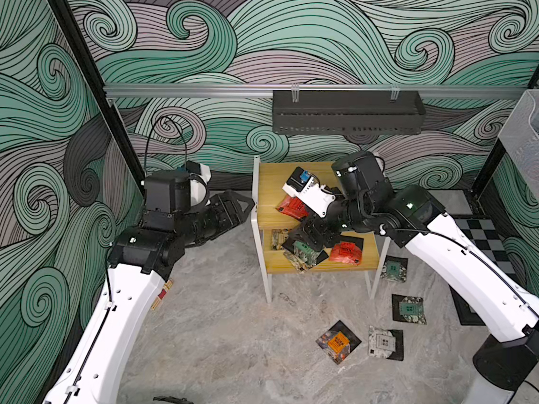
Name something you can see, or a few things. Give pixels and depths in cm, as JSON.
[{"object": "jasmine tea bag", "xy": [405, 308], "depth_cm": 94.7}, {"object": "jasmine tea bag front", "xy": [394, 268], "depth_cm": 102.2}]
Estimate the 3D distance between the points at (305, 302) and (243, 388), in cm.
26.9
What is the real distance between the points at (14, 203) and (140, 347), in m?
0.43
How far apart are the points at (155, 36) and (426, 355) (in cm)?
105.4
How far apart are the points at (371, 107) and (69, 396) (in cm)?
90.4
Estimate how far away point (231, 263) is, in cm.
105.1
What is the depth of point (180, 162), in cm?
118.3
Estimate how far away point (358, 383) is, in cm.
82.9
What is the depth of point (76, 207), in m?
0.89
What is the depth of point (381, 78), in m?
0.97
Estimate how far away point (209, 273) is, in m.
1.03
